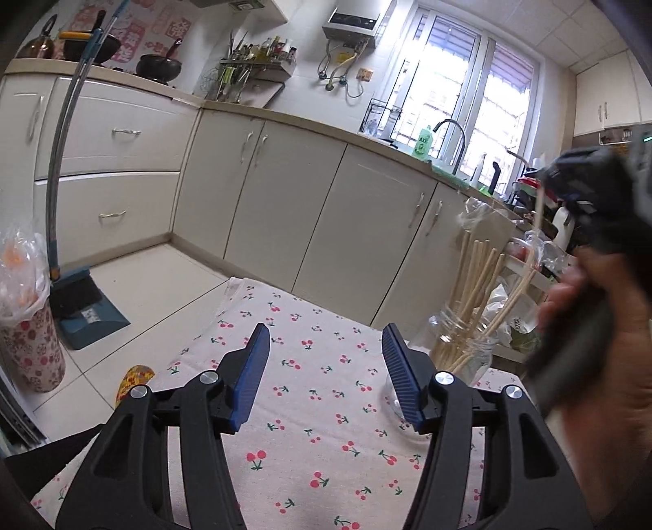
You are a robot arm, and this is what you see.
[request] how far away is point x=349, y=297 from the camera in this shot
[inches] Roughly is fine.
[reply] 42 in, roughly.
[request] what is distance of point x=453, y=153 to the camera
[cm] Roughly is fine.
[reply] I'd estimate 136 cm.
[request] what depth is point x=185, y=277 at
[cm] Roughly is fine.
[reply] 103 cm.
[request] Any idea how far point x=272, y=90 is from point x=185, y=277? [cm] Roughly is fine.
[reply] I get 128 cm.
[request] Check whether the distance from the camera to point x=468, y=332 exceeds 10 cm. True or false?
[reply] true
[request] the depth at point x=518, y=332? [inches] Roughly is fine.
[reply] Roughly 27 in from the viewpoint.
